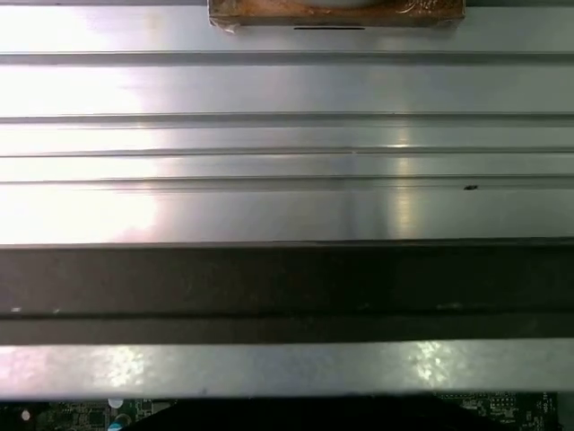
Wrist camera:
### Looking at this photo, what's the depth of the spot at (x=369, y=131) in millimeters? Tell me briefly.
Measured from the camera, the spot at (x=369, y=131) is 227 millimeters away.

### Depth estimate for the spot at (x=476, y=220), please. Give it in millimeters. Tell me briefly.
Seen from the camera, the spot at (x=476, y=220) lies at a depth of 237 millimeters.

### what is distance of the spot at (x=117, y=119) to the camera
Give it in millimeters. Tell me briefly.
The camera sees the spot at (x=117, y=119) at a depth of 224 millimeters.

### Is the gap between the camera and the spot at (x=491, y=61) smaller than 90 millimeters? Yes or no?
No

